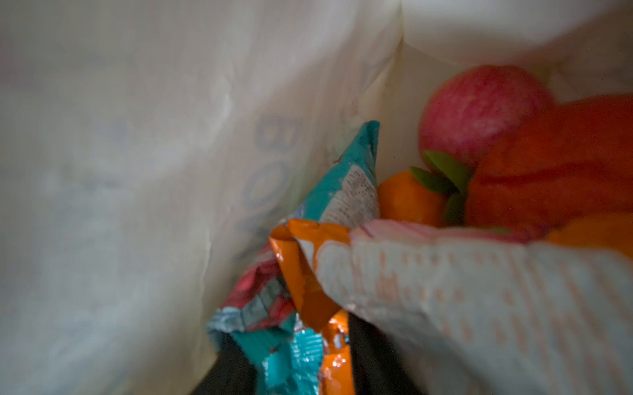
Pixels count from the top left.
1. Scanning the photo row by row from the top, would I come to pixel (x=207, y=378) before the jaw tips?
no
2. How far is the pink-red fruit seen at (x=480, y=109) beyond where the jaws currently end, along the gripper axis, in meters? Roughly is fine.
0.04 meters
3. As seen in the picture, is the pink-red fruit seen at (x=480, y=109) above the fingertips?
yes
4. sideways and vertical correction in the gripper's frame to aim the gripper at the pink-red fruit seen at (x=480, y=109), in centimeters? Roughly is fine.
8 centimeters right and 7 centimeters up
